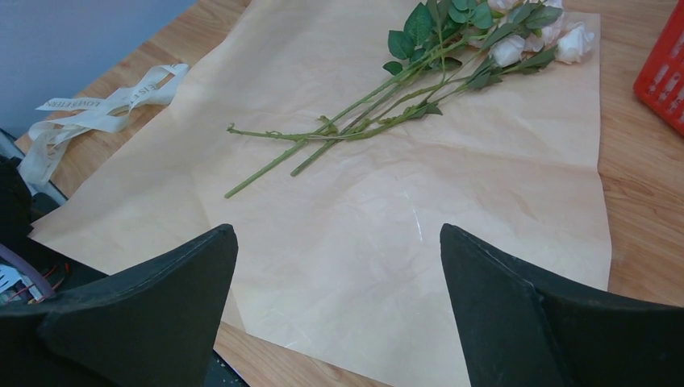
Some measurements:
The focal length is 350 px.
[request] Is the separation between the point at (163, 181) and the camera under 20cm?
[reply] No
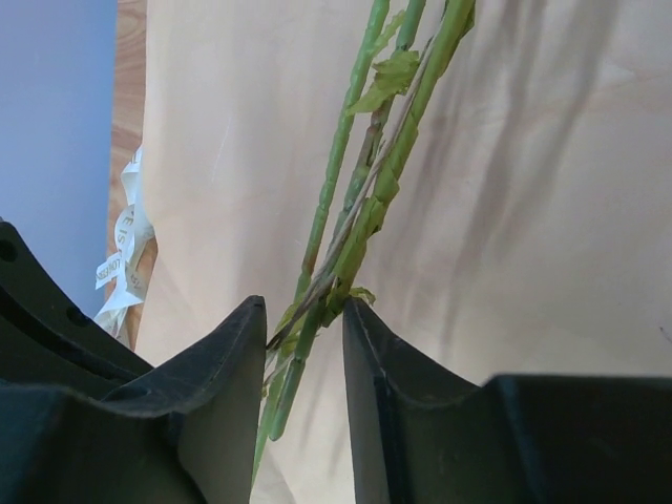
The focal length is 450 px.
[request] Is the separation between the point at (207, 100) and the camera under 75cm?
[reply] Yes
